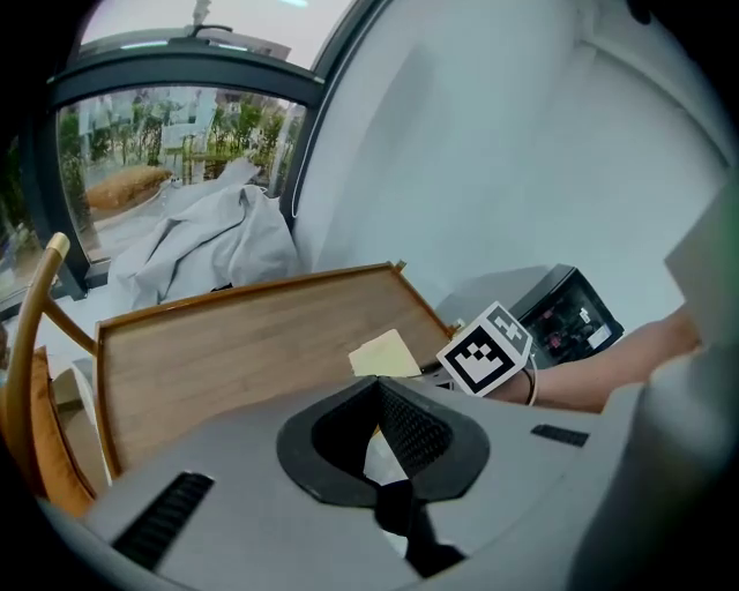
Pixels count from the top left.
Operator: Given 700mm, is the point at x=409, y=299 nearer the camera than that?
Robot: yes
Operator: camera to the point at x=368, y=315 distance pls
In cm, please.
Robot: It's roughly 35.6cm from the lens.
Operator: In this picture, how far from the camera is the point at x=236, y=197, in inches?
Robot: I'd say 15.1in.
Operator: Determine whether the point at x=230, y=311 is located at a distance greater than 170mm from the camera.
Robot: yes
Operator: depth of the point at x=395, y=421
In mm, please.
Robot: 84mm from the camera.
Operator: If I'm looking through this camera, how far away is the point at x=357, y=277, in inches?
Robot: Around 16.4in.
